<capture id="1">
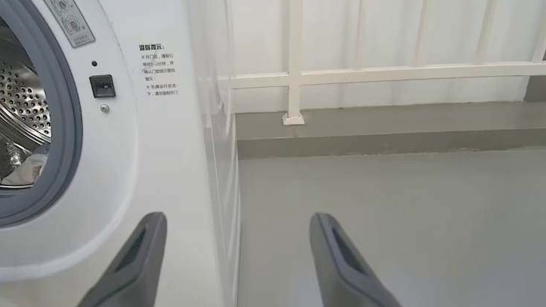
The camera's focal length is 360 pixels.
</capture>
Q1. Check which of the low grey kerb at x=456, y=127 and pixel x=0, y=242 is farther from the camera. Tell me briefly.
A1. The low grey kerb at x=456, y=127 is deeper.

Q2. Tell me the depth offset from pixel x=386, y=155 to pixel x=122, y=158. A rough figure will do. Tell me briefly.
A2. Estimated -30 inches.

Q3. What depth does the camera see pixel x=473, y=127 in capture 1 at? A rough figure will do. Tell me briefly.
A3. Roughly 45 inches.

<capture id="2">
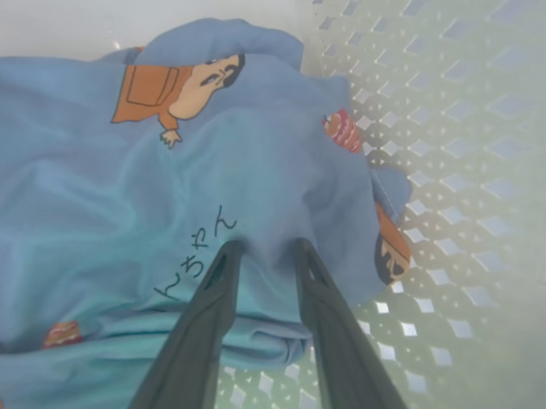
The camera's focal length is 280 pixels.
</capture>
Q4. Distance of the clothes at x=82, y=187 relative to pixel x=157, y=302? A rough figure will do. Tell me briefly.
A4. 2 inches

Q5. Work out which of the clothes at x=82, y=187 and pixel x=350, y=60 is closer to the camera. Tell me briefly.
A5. The clothes at x=82, y=187 are the nearer one.

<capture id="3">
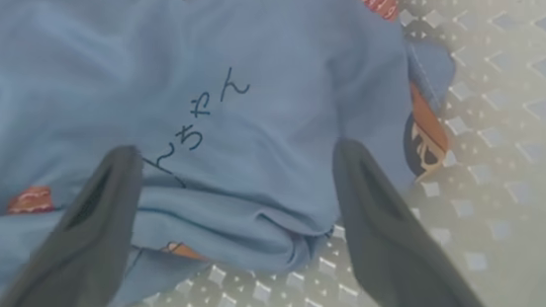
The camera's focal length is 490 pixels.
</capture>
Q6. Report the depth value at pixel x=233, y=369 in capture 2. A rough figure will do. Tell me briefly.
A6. That's 5 inches.

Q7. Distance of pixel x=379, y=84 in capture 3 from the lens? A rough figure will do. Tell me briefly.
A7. It's about 6 inches away.

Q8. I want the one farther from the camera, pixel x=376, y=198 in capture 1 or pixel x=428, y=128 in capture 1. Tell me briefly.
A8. Pixel x=428, y=128 in capture 1 sits farther back.

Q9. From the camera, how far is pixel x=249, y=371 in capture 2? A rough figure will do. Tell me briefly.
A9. That's 5 inches.

